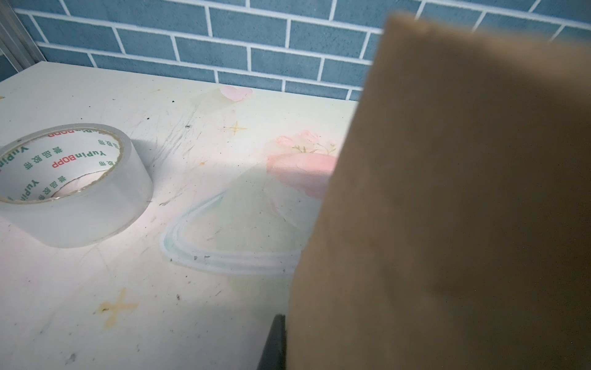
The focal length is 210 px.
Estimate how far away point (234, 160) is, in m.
0.25
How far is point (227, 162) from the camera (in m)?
0.24
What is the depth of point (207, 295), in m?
0.16
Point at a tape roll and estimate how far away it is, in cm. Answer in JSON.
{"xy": [74, 175], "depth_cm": 20.3}
